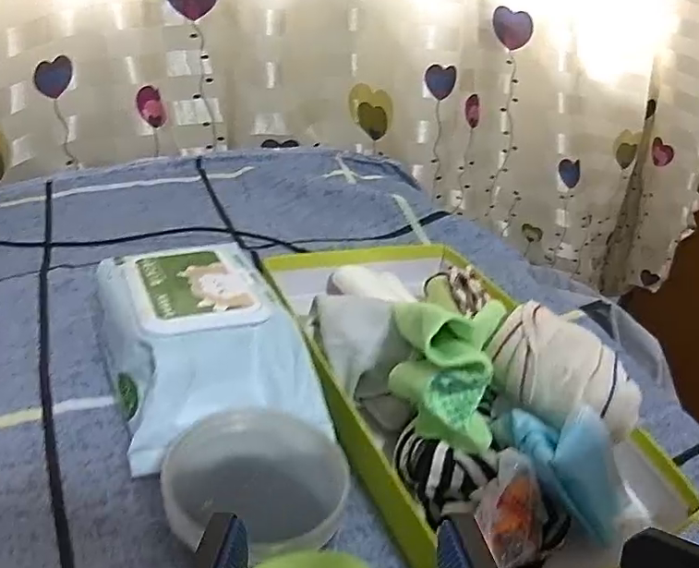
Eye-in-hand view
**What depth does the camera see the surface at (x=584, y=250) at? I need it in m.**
That's 0.939 m.

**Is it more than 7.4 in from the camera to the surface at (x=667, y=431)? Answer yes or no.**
Yes.

